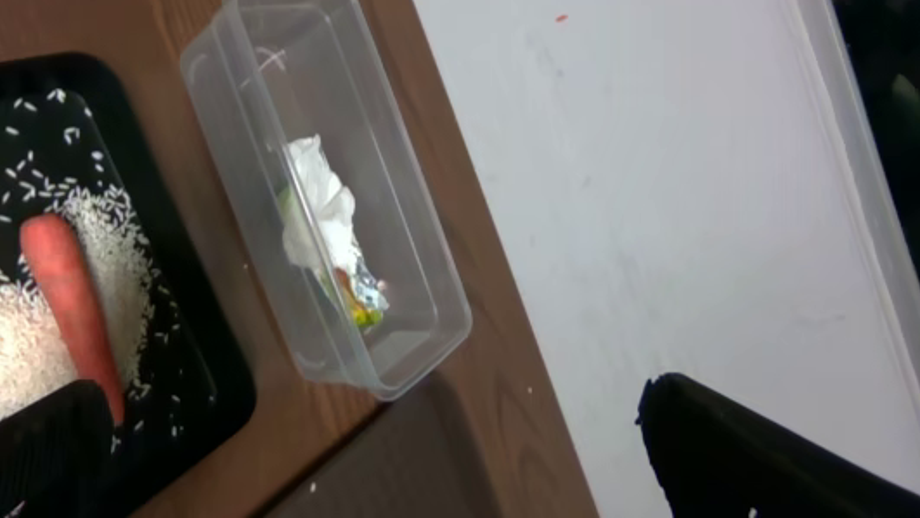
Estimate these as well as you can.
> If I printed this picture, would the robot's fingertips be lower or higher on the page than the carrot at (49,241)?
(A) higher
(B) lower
(B) lower
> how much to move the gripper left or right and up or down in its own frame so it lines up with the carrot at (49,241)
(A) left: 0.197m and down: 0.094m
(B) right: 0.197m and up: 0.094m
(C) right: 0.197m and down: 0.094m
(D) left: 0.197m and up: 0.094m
(A) left: 0.197m and down: 0.094m
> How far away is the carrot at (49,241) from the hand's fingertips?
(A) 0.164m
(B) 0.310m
(B) 0.310m
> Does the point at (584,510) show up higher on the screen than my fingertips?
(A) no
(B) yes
(A) no
